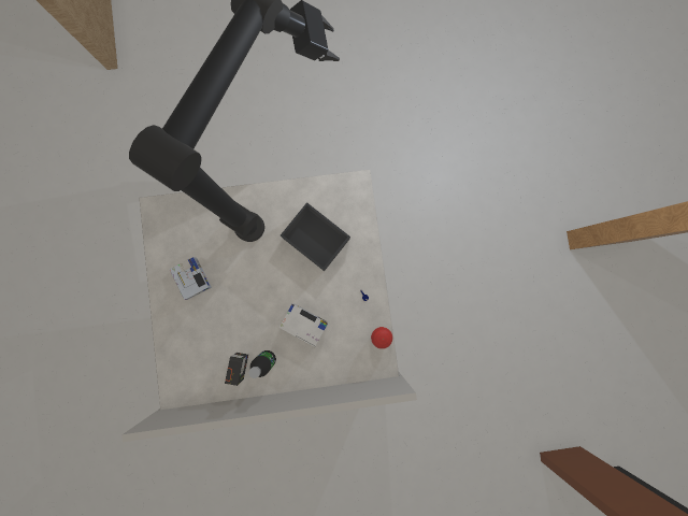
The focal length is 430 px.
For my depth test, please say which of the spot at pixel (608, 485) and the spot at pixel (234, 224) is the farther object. spot at pixel (608, 485)
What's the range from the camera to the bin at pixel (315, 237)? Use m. 1.45
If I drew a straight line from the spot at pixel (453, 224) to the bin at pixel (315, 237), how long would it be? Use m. 0.90
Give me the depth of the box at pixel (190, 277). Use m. 1.40
